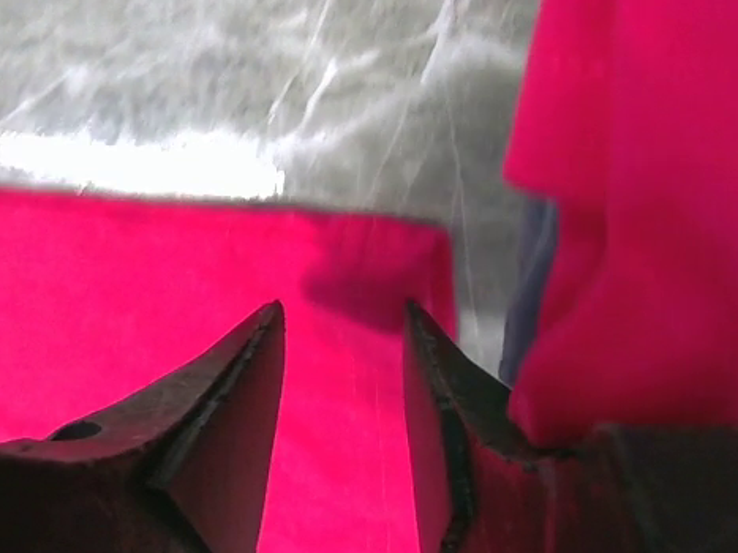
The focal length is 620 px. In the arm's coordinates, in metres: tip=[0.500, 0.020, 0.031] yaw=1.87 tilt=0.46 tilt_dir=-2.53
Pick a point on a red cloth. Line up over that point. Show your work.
Red cloth: at (5, 313)
Going straight down, the gripper lands at: (351, 291)
Offset right in the image ≈ -0.104 m
Offset up in the image ≈ -0.016 m
Image right, in the arm's axes = (cos(yaw), sin(yaw)) = (cos(1.87), sin(1.87)) = (-0.295, 0.956)
Image up, in the arm's axes = (-sin(yaw), cos(yaw)) = (-0.956, -0.295)
Move = offset right × image right + offset up × image up = -0.104 × (-0.295, 0.956) + (-0.016) × (-0.956, -0.295) = (0.046, -0.095) m
New position = tip + move = (0.500, 0.020) + (0.046, -0.095) = (0.546, -0.075) m
Length of the move = √(0.046² + (-0.095)²) = 0.106 m
Lined up before moving (within 0.02 m)? 0.106 ≥ 0.02, so no
